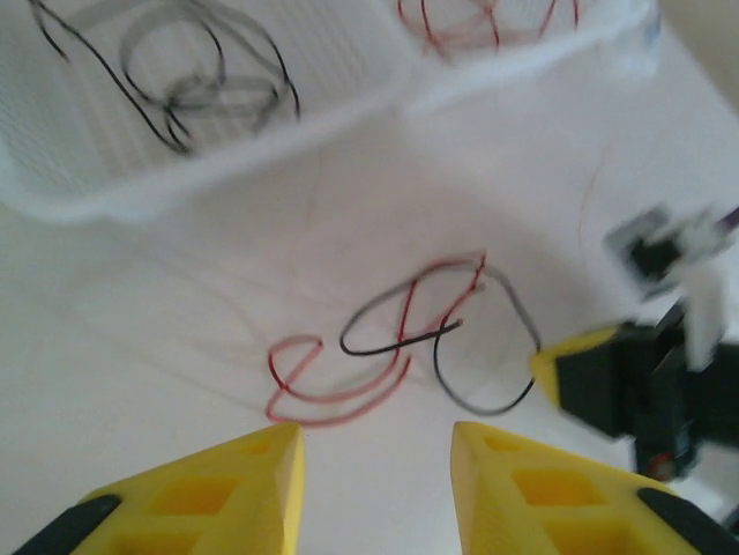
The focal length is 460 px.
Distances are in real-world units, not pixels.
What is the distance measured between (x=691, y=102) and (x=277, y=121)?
47.7cm

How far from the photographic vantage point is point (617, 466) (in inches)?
14.64

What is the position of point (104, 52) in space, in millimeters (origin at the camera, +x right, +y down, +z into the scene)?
(-221, -187, 374)

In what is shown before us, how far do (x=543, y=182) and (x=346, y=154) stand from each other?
194 mm

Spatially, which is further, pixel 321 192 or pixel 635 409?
pixel 321 192

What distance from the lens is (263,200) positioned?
374 millimetres

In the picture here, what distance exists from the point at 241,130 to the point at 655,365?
13.39 inches

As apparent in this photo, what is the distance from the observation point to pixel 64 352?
311mm

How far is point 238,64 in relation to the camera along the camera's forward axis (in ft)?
1.310

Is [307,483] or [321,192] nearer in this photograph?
[307,483]

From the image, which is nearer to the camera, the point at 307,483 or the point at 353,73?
the point at 307,483

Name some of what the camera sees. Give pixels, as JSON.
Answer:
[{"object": "red cable", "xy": [335, 399]}, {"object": "black cable", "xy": [377, 352]}]

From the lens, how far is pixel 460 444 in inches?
3.40

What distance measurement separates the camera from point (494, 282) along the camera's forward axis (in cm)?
39.8

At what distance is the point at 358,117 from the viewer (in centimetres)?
29.8

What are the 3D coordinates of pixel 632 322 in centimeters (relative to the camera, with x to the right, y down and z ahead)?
(16.4, 2.8, 28.2)

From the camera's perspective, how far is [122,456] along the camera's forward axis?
30.0 centimetres

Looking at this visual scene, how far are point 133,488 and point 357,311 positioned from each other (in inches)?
11.76
